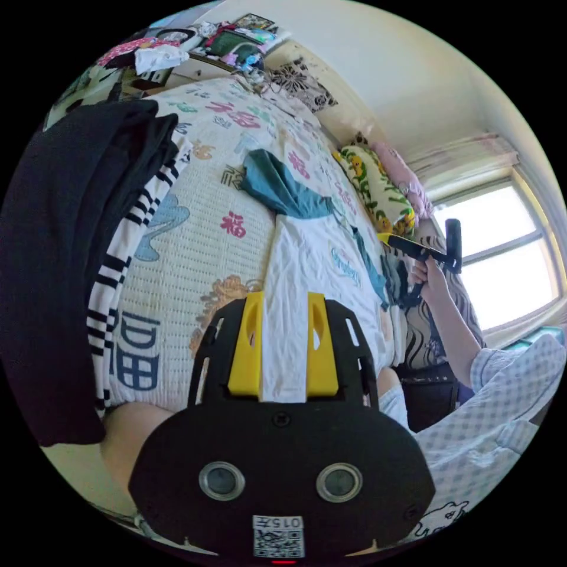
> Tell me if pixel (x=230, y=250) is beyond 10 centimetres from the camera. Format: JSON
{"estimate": true}
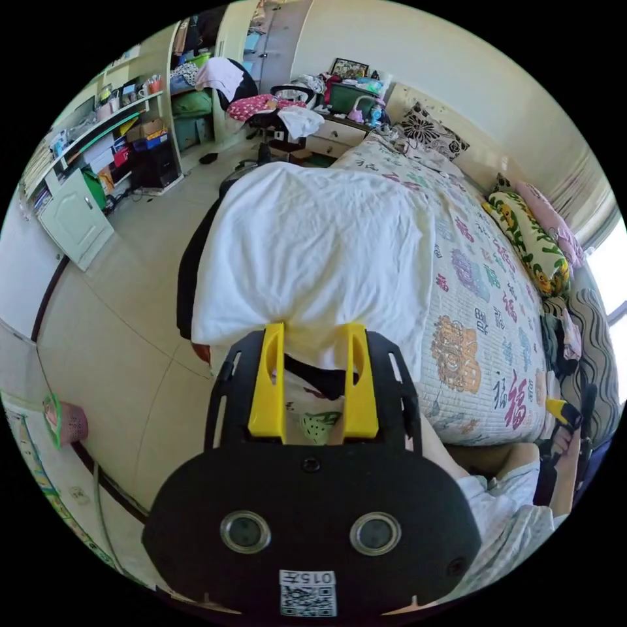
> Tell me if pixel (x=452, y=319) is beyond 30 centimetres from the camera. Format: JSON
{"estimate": true}
